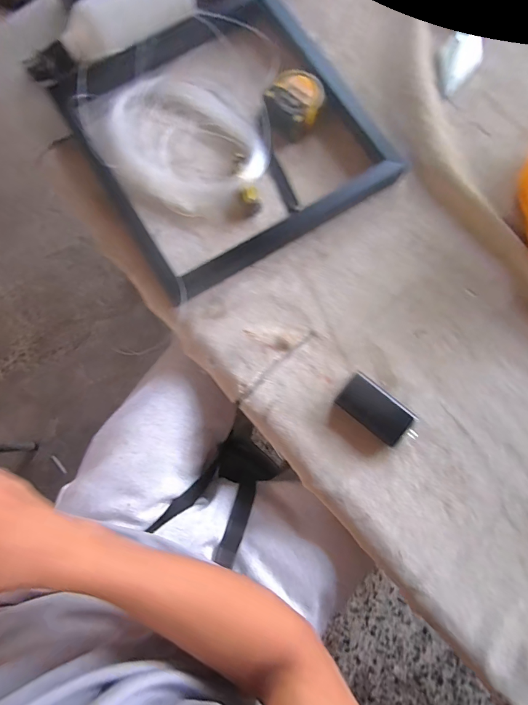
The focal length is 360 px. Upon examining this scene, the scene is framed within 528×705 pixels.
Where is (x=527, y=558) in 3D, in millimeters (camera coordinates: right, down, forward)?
(284, 224, 398)

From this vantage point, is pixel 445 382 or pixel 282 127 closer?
pixel 445 382

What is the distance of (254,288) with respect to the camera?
0.453 metres

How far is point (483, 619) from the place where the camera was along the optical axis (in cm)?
37.9

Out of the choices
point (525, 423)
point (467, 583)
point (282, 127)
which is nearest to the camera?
point (467, 583)

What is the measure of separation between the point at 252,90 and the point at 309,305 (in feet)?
1.027

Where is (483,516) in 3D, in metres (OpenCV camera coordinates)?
(0.242, 0.183, 0.407)

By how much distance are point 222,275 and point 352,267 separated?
0.163 metres

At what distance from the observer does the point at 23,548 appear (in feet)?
0.754

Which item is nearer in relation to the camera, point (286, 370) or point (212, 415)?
point (286, 370)

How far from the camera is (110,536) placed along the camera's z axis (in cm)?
27.8

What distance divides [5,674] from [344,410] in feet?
1.268

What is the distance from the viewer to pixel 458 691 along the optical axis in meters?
1.002

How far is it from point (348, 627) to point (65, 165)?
4.149ft

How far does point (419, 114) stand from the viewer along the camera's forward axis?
1.652 feet

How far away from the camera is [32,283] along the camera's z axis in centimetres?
126.5

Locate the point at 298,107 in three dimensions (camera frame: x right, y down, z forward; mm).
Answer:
(42, -312, 483)

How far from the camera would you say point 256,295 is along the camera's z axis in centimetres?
45.1

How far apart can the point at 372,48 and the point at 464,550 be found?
2.148 feet

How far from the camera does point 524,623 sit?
0.380m

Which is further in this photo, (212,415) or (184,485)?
(212,415)

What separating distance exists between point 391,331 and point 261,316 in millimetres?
159

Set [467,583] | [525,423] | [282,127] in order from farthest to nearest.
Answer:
[282,127] → [525,423] → [467,583]
